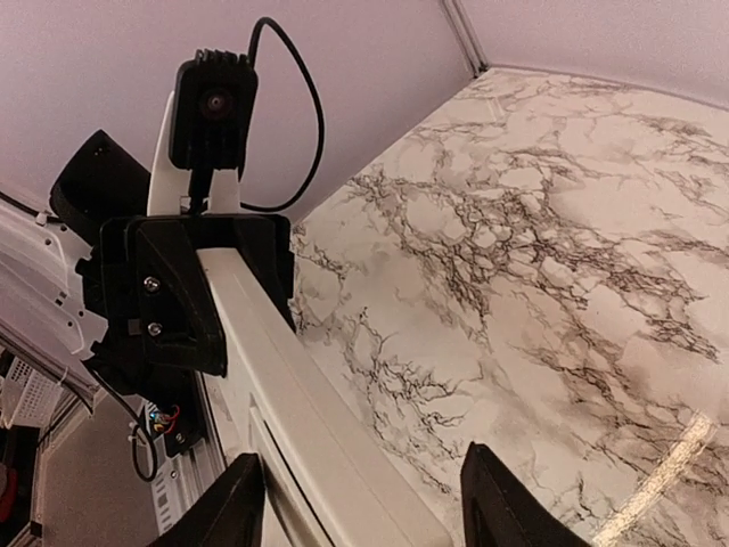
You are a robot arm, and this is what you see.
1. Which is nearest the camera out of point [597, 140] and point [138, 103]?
point [597, 140]
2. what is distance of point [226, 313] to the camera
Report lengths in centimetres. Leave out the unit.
11.8
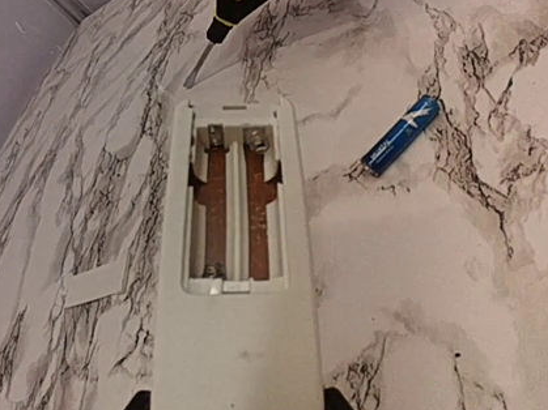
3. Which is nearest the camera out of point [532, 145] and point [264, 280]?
point [264, 280]
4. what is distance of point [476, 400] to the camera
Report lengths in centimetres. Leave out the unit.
12.0
